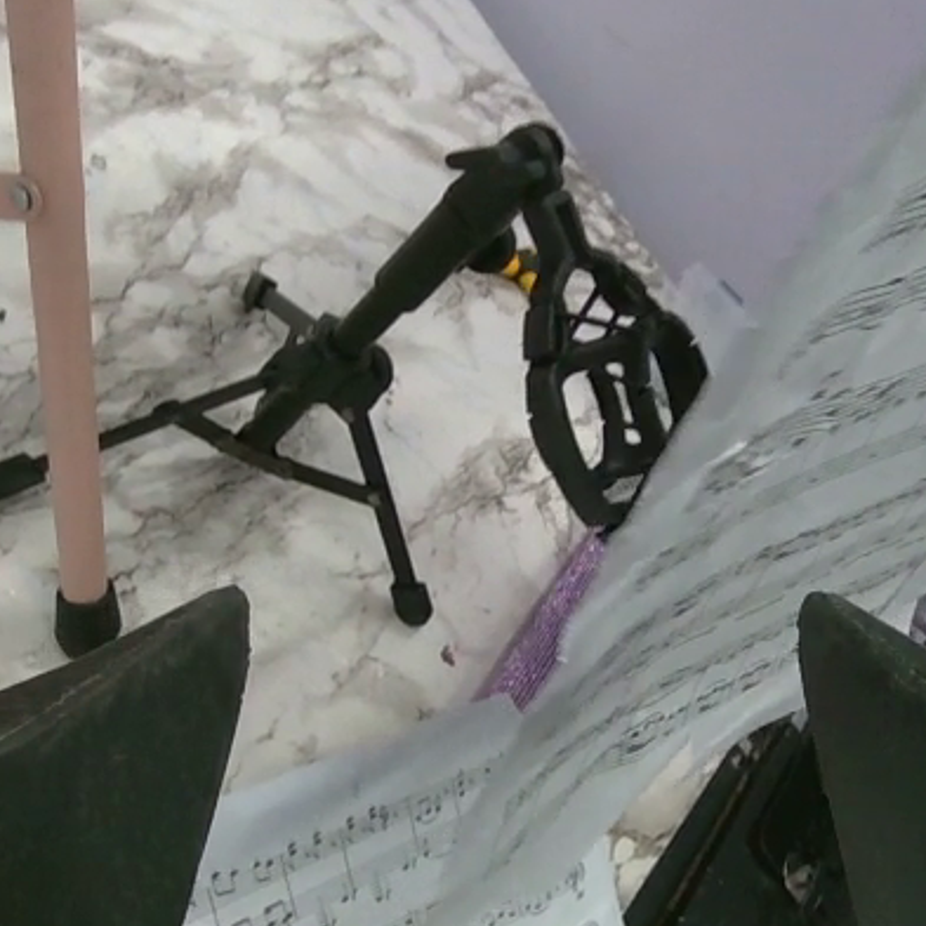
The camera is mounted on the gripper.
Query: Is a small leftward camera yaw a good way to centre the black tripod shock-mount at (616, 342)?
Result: no
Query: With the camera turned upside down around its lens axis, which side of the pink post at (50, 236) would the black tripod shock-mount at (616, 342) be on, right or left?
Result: left
